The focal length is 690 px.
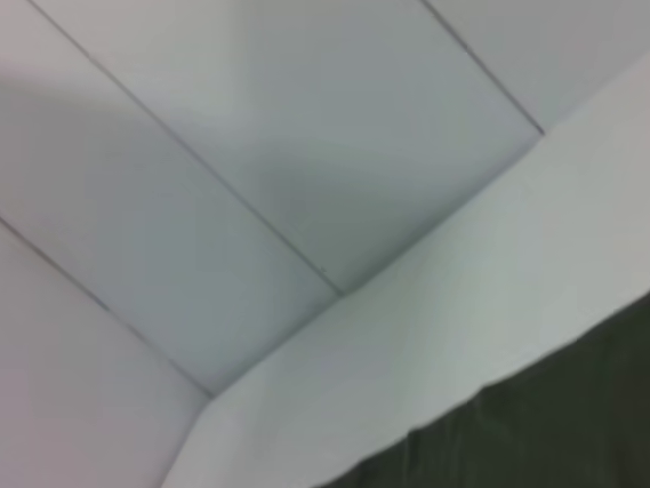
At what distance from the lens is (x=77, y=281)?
1.228 m

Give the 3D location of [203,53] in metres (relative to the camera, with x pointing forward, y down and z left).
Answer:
(0.946, -0.258, 0.164)

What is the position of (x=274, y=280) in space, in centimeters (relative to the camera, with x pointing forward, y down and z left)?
(111.4, 5.9, 8.1)

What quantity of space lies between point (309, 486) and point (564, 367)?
0.314 m

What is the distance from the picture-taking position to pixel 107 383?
1182mm

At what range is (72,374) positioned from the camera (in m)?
1.147

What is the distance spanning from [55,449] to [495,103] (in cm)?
81.4

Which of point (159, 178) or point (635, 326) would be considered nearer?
point (635, 326)

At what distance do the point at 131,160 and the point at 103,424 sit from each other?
434 millimetres

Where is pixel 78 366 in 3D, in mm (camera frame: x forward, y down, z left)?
(1162, 204, 412)

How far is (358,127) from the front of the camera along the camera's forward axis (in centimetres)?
94.3

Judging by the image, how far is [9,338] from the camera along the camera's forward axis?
43.60 inches

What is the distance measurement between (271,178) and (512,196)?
14.04 inches

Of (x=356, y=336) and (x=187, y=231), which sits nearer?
(x=356, y=336)

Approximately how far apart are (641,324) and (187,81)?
2.305 feet

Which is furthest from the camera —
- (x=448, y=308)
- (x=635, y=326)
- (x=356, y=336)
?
(x=356, y=336)

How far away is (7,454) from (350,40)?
0.756 m

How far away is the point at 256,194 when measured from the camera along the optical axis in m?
1.039

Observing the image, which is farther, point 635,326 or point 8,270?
point 8,270

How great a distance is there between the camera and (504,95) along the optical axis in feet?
2.886

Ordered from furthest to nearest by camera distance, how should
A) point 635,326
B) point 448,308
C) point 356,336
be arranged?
point 356,336
point 448,308
point 635,326

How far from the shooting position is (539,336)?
562mm

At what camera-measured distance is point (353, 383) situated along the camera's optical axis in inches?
31.78
